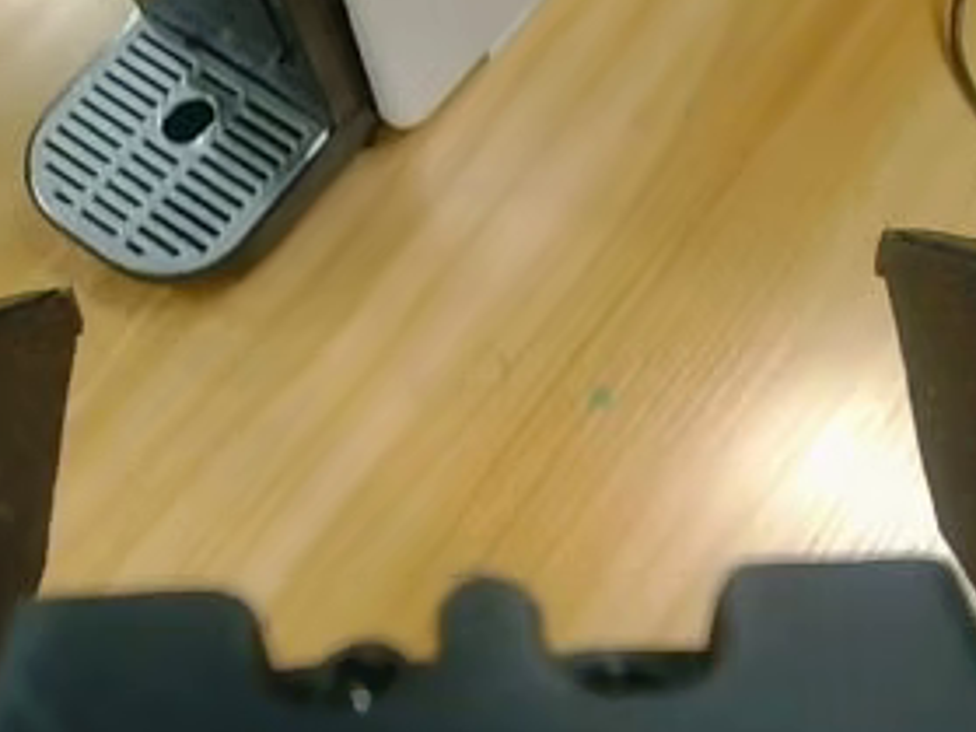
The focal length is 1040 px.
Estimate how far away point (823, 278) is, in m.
0.33
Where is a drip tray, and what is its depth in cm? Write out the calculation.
Location: (169, 155)
Edges: (101, 257), (227, 68)
Size in the image = sqrt((227 - 101)**2 + (257 - 68)**2) = 227 px
True size ~ 7.4 cm
Depth = focal length * true size / size in the image = 1040 * 7.4 / 227 = 33.9 cm
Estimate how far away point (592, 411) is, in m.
0.32
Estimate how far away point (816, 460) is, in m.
0.31
